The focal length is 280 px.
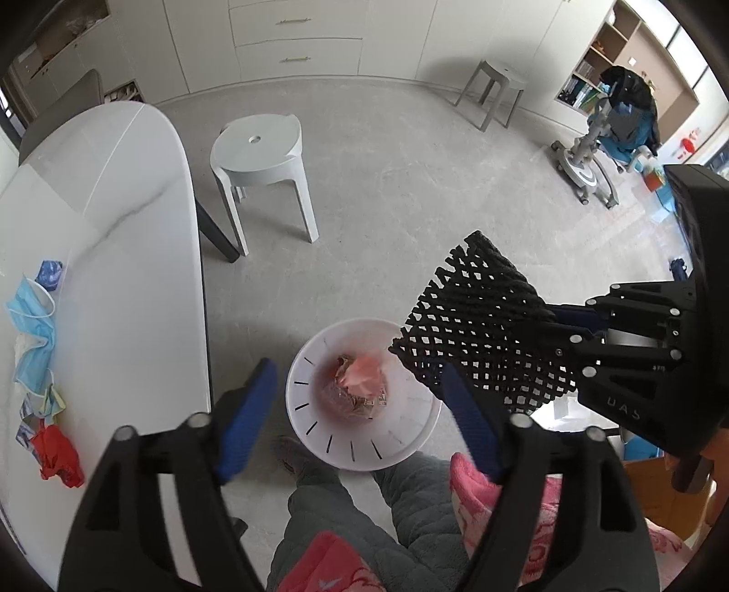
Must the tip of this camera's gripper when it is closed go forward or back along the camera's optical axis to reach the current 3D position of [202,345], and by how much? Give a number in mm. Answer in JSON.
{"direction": "forward", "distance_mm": 79}

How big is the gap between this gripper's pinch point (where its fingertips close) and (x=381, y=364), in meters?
0.506

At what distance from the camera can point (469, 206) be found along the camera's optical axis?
120.6 centimetres

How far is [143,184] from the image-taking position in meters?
0.249

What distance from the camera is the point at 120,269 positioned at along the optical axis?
21.6 centimetres

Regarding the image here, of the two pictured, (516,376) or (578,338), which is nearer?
(578,338)

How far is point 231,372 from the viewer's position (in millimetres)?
888

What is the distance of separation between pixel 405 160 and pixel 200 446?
142.1cm

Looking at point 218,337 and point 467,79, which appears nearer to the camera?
point 218,337

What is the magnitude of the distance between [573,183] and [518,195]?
694mm

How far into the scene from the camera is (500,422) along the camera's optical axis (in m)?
0.075

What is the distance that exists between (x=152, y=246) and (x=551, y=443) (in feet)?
1.090

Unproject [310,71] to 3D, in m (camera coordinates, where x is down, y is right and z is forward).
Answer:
(-1.476, -0.322, 1.366)

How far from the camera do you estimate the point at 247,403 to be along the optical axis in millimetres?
88

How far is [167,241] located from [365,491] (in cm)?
94.8

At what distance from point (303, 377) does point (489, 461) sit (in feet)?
1.467

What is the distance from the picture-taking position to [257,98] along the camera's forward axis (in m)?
1.336

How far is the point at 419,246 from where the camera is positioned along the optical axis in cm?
110.5

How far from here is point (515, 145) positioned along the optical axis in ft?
4.728

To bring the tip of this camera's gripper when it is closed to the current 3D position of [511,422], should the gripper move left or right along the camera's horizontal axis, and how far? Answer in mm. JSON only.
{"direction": "right", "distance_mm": 48}

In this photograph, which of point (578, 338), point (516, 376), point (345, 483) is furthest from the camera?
point (345, 483)

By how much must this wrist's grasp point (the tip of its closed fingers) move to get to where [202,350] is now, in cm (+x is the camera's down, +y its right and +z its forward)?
(0.9, -13.2, 7.7)

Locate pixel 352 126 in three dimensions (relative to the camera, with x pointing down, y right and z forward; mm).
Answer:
(-922, -38, 1302)

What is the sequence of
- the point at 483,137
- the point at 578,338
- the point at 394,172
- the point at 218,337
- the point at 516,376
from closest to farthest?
the point at 578,338, the point at 516,376, the point at 218,337, the point at 394,172, the point at 483,137

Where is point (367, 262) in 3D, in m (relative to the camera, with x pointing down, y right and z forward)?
(-0.137, 0.031, 1.061)

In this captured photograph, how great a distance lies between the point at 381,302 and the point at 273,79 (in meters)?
1.639
